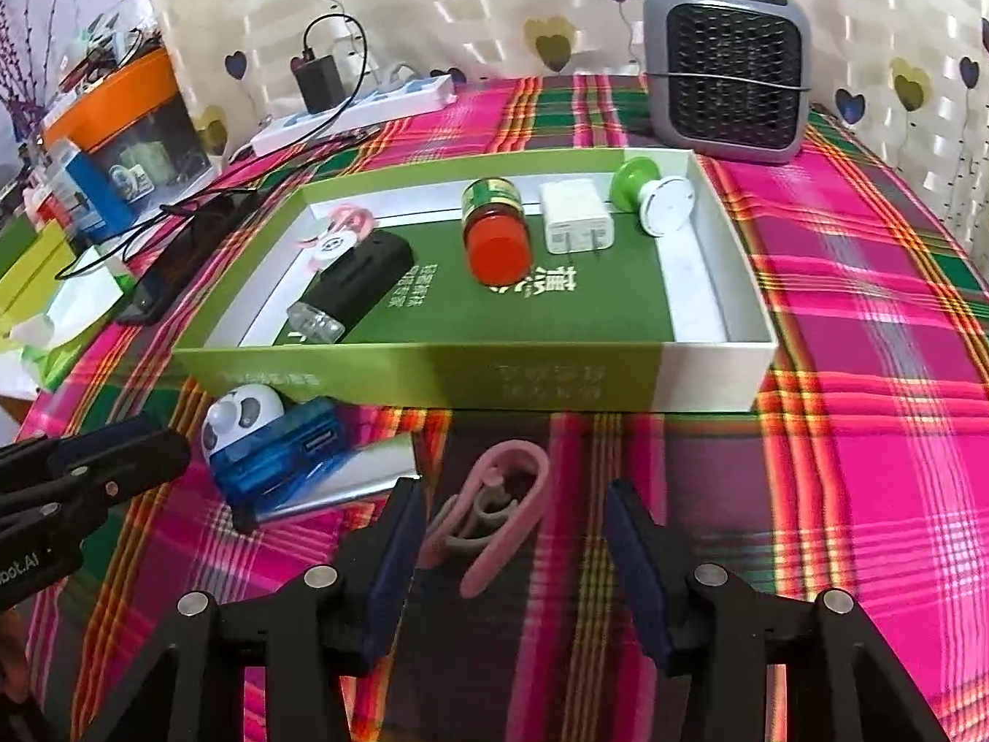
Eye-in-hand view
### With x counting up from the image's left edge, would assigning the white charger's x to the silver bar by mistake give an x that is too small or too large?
too large

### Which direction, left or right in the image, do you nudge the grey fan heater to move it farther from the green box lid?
right

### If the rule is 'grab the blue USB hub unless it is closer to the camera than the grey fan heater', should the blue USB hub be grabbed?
no

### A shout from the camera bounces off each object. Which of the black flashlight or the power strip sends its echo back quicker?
the black flashlight

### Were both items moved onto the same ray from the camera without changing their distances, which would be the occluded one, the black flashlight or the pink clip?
the black flashlight

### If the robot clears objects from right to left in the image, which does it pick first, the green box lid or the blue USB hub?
the green box lid

